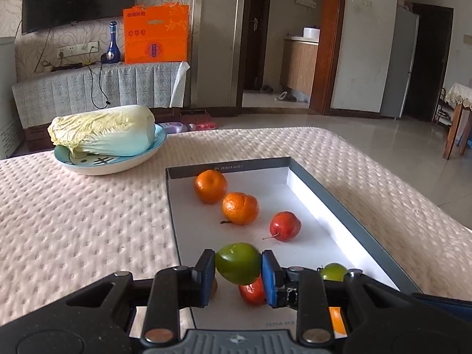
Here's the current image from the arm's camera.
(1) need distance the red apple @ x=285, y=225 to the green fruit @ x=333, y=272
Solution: 72 millimeters.
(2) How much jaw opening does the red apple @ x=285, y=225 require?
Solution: 31 millimeters.
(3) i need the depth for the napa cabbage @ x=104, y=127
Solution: 372 millimeters.
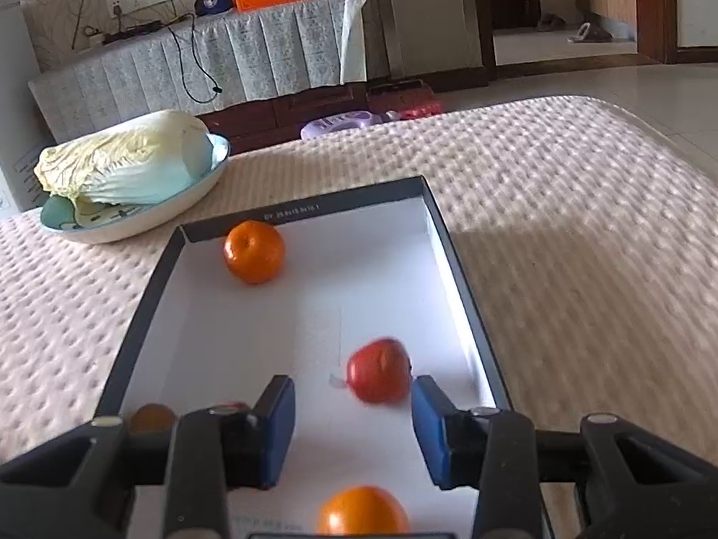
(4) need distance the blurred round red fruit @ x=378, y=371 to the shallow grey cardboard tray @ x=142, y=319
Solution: 138 millimeters.
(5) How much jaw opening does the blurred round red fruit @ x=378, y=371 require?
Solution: 30 millimeters.
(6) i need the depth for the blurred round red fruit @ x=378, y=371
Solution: 233 millimeters.
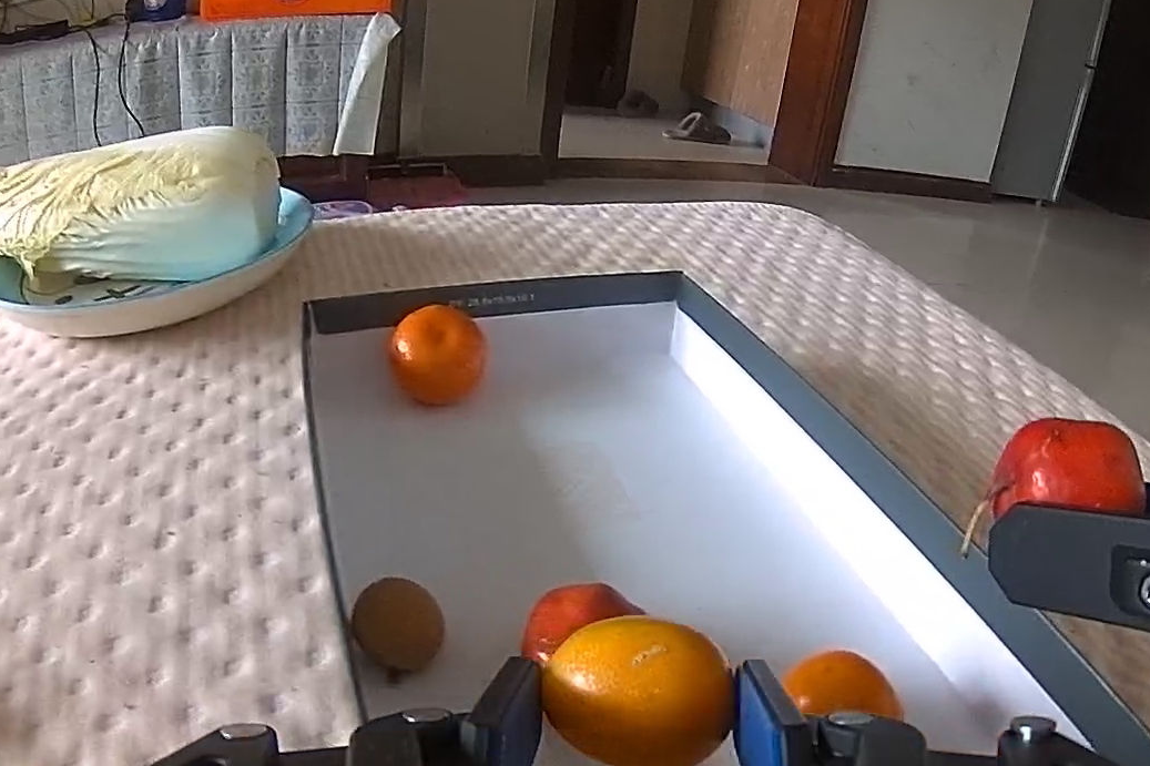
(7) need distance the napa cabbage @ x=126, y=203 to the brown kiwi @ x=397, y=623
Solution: 302 millimeters.
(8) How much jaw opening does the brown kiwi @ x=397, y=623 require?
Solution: 27 millimeters.
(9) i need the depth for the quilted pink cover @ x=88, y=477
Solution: 268 millimeters.
